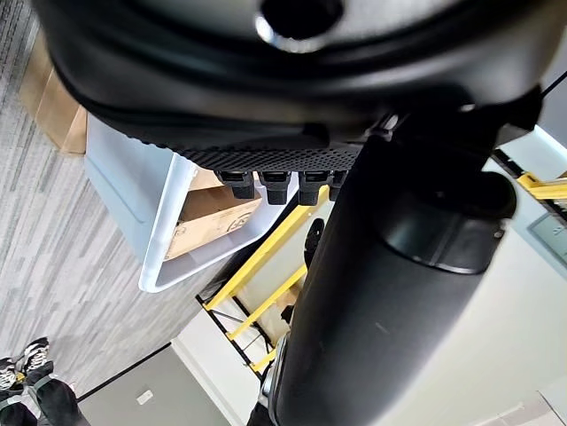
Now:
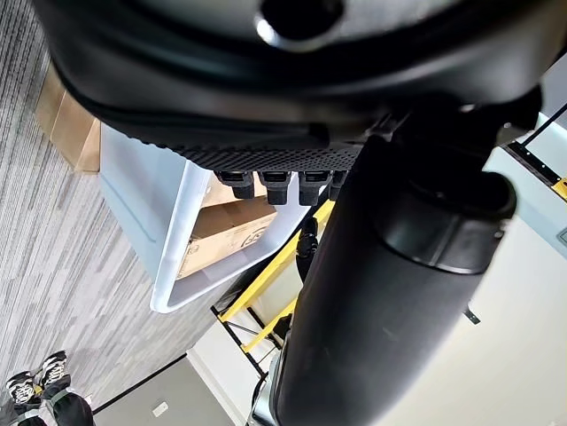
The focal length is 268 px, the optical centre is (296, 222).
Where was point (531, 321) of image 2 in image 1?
[502, 308]
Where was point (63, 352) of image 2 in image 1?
[45, 339]
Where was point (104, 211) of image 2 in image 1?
[88, 195]
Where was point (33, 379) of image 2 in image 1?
[15, 365]
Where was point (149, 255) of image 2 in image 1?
[136, 235]
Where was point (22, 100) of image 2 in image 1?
[6, 80]
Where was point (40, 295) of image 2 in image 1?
[21, 279]
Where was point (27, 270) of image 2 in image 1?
[8, 253]
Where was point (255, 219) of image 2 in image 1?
[240, 204]
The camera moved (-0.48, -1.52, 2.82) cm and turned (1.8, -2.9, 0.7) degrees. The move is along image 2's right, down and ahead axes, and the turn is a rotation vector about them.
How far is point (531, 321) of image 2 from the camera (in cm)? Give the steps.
In image 1: (502, 308)
Lens distortion: small
Without the rotation = (502, 308) rotated by (-1.8, 2.9, -0.7) degrees = (528, 318)
Parallax in x = 528 - 531 = -3 px, too small to triangulate
Depth ≈ 184.1 cm
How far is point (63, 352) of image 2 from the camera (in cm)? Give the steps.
In image 1: (45, 339)
Lens distortion: small
Without the rotation = (45, 339) rotated by (-1.8, 2.9, -0.7) degrees = (67, 347)
Parallax in y = 347 - 352 = -5 px, too small to triangulate
Depth ≈ 132.3 cm
